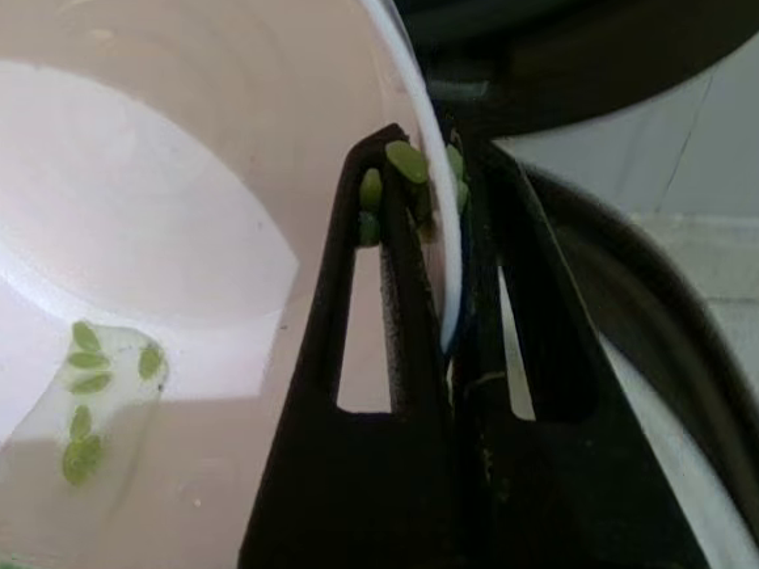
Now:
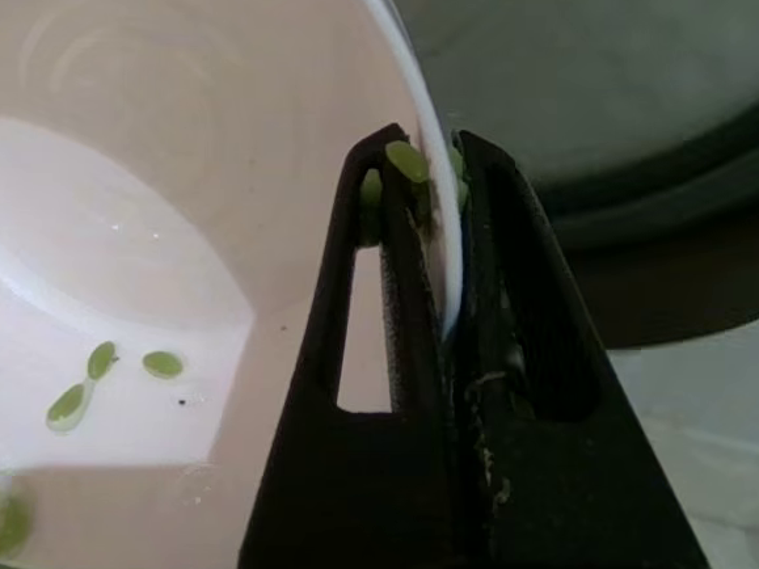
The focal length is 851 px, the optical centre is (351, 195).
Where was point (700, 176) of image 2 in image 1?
out of view
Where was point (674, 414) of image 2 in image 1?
[687, 207]
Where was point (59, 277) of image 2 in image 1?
[14, 146]
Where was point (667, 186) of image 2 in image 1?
out of view
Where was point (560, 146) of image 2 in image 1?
out of view
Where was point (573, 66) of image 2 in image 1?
out of view
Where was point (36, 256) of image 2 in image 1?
out of view
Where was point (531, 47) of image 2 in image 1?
out of view
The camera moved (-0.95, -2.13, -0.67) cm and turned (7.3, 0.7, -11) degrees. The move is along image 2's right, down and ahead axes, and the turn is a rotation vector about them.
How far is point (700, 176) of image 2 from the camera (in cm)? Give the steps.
Same point in image 1: out of view, so can't triangulate
Estimated depth ≈ 19.5 cm
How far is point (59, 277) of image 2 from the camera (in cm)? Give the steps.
Same point in image 1: (14, 146)
Lens distortion: small
Without the rotation = (14, 146) rotated by (-7.3, -0.7, 11) degrees = (9, 189)
Shift in y = 189 − 277 = -88 px
Pixels from centre = 189 − 195 = -6 px
Depth = (focal length × move down − pixels from centre × move ahead) / shift = (851 × (-2.13) − (-6) × (-0.67)) / (-88) = (-1812.63 − 4.02) / (-88) = -1816.65 / (-88) = 20.6 cm
